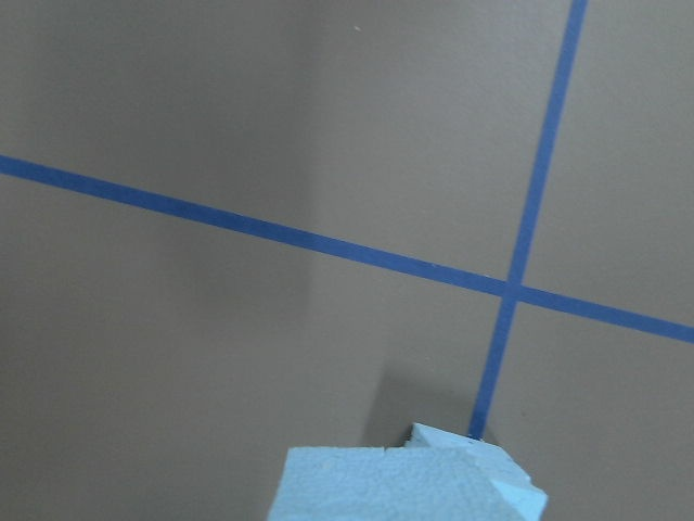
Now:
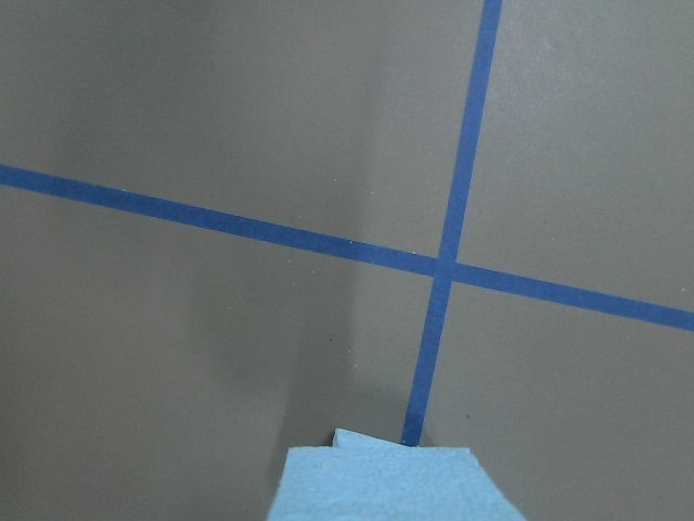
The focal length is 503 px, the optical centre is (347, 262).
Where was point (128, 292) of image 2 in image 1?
[241, 302]
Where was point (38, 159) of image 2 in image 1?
[165, 183]
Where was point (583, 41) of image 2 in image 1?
[640, 96]
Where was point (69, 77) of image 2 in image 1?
[193, 111]
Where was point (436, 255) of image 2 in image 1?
[505, 279]
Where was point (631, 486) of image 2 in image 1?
[654, 476]
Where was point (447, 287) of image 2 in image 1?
[513, 305]
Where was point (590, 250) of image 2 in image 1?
[634, 278]
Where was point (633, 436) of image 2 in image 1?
[659, 435]
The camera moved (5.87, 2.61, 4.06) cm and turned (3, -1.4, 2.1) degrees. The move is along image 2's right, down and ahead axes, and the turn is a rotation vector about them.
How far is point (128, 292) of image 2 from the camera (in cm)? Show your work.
In image 1: (241, 302)
Lens distortion: small
Without the rotation = (241, 302) rotated by (-3, 1.4, -2.1) degrees = (255, 332)
Parallax in x = 255 - 128 = 127 px
Pixels from centre = 255 - 347 = -92 px
Depth = (focal length * move right - pixels from centre * move ahead) / parallax = (503 * 5.87 - (-92) * 4.06) / 127 = (2952.61 - (-373.52)) / 127 = 3326.13 / 127 = 26.2 cm
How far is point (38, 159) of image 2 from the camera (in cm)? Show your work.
In image 1: (165, 183)
Lens distortion: small
Without the rotation = (165, 183) rotated by (-3, 1.4, -2.1) degrees = (178, 217)
Parallax in x = 178 - 38 = 140 px
Pixels from centre = 178 - 347 = -169 px
Depth = (focal length * move right - pixels from centre * move ahead) / parallax = (503 * 5.87 - (-169) * 4.06) / 140 = (2952.61 - (-686.14)) / 140 = 3638.75 / 140 = 26.0 cm
